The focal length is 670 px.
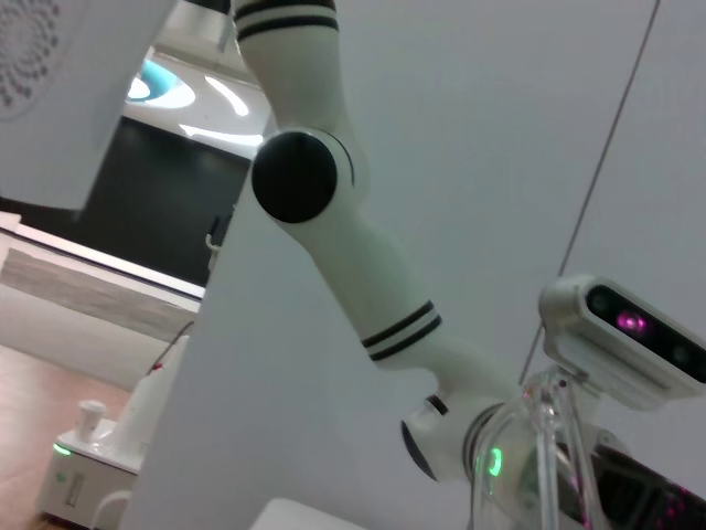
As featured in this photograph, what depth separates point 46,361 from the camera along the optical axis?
10.733 ft

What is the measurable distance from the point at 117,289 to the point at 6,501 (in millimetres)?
2265

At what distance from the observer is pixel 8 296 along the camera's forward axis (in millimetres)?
3714

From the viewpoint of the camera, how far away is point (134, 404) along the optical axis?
6.031ft

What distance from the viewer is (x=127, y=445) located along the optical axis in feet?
5.969

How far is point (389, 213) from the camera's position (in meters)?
0.740

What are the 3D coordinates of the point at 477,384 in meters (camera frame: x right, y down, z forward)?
(0.077, 0.078, 0.444)

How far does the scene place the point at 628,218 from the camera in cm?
72.5

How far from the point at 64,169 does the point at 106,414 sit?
2816mm

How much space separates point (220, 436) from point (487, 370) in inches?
16.21

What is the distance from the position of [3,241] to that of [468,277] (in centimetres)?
397.1

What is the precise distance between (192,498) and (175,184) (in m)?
3.479

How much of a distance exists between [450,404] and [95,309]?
3.700m

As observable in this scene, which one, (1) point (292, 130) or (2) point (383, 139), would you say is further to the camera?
(2) point (383, 139)

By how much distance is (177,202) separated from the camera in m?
4.024

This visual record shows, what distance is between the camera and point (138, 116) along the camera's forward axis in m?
4.061

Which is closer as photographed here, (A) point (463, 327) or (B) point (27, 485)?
(A) point (463, 327)

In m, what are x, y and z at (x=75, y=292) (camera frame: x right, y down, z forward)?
(-1.642, 0.140, 3.886)

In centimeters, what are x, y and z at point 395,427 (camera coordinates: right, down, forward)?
(3.9, 17.7, 74.0)

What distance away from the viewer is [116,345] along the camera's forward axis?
357.1cm

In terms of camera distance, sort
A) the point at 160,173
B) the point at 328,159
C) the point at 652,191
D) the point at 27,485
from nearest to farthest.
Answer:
the point at 328,159, the point at 652,191, the point at 27,485, the point at 160,173

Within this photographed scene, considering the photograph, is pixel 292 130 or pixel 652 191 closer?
pixel 292 130

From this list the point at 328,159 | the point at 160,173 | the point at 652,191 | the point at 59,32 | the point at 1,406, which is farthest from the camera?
the point at 160,173
